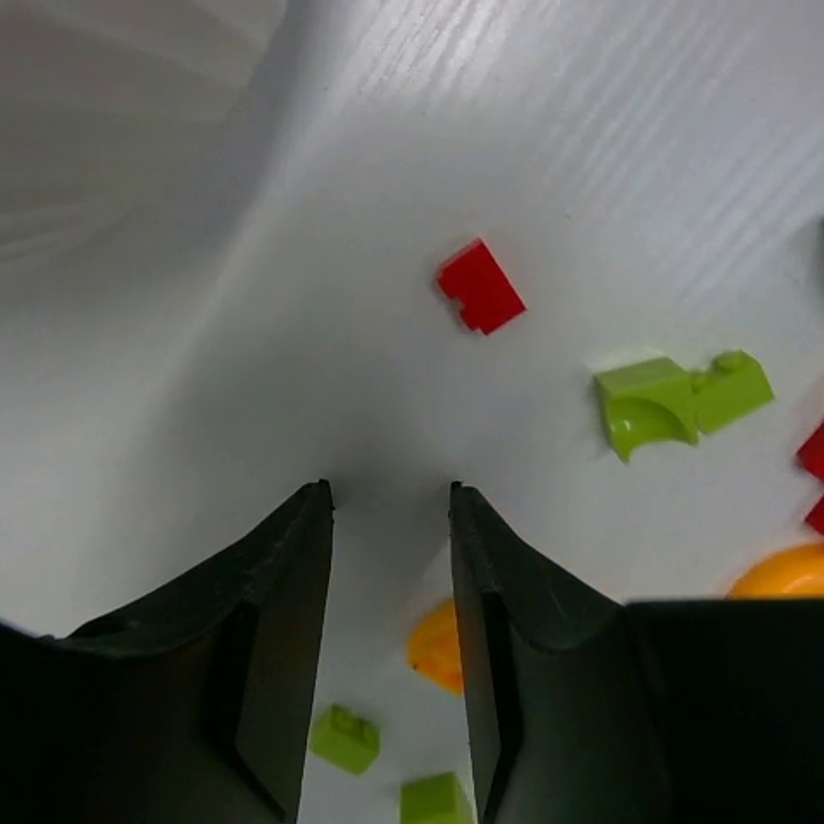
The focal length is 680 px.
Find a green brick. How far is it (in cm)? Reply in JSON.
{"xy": [345, 740], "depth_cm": 17.0}
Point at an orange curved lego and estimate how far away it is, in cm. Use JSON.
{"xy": [816, 569], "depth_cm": 15.2}
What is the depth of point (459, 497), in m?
0.134
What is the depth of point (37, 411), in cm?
14.3
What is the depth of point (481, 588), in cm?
8.8
